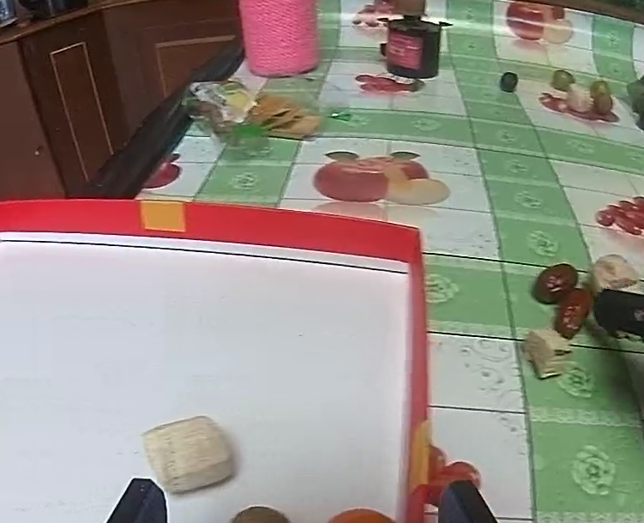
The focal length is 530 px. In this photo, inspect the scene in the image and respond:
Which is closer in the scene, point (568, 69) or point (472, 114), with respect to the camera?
point (472, 114)

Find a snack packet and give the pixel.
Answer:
(257, 110)

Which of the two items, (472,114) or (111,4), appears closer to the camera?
(472,114)

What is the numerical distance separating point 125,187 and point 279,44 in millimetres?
248

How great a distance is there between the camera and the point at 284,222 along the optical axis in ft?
0.882

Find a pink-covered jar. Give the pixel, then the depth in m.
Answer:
(279, 3), 0.475 m

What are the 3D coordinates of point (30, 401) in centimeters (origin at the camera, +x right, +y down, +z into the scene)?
(-12.8, 5.7, 20.1)

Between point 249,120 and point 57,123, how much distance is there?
125.0 cm

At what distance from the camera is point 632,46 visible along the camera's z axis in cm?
57.4

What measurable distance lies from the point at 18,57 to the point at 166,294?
4.300 ft

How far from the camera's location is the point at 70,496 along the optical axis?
0.551 feet

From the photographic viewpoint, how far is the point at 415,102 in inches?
18.50

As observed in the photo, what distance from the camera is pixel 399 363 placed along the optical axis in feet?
0.742

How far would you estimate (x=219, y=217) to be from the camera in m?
0.272

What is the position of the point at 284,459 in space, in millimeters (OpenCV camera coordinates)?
(-14, 73, 186)

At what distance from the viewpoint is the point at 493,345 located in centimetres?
24.0

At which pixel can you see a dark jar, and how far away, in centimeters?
[413, 45], 50.3 centimeters

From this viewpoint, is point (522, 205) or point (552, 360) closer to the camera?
point (552, 360)

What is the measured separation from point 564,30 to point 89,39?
1215 millimetres

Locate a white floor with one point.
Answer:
(294,357)

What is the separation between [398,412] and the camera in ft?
0.673
